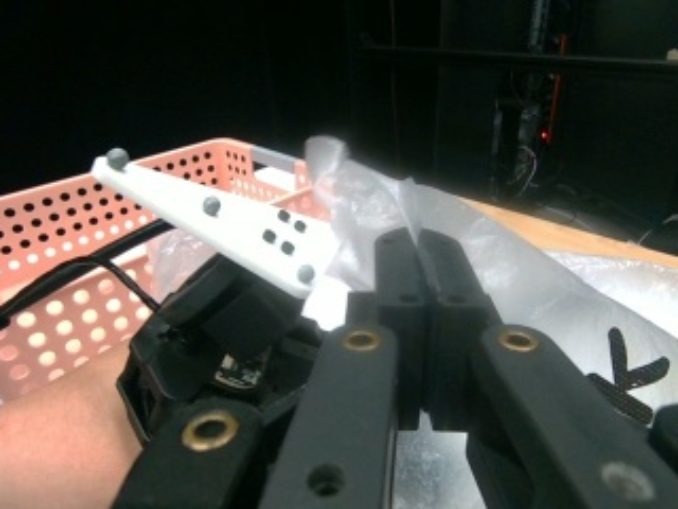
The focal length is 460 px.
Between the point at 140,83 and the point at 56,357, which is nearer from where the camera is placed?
the point at 56,357

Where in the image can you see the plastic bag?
(522, 276)

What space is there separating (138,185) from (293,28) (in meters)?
1.485

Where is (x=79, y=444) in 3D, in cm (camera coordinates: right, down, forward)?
(-8.6, 6.3, 16.0)

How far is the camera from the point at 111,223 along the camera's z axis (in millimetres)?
490

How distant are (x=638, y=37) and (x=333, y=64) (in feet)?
3.682

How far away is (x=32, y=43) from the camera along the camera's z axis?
1.015 m

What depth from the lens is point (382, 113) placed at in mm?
1514

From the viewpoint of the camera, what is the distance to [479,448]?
0.236ft

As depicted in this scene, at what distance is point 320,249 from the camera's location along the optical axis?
0.155 metres

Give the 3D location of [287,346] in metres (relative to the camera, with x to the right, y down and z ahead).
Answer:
(-0.022, 0.040, 0.201)

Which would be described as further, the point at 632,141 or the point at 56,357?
the point at 632,141

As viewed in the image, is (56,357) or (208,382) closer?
(208,382)

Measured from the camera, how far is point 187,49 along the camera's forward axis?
1.274 m

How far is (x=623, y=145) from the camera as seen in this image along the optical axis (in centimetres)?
156.5

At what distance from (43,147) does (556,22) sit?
1.802 metres

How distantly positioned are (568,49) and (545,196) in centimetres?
59.1

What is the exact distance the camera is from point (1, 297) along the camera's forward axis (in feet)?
1.412
